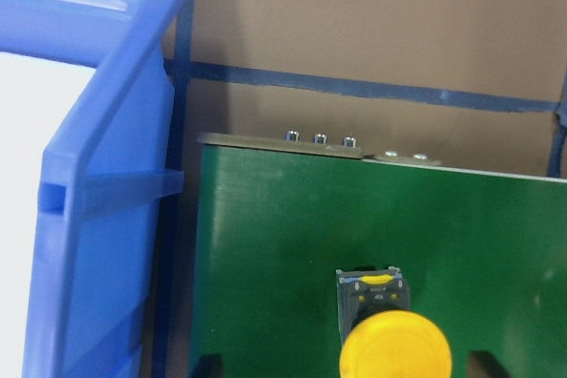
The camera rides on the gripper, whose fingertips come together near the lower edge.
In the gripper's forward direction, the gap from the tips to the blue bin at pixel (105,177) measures 2.6 cm.
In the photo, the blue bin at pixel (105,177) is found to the left of the gripper.
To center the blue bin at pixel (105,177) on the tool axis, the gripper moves 9.5 cm left and 6.8 cm up.
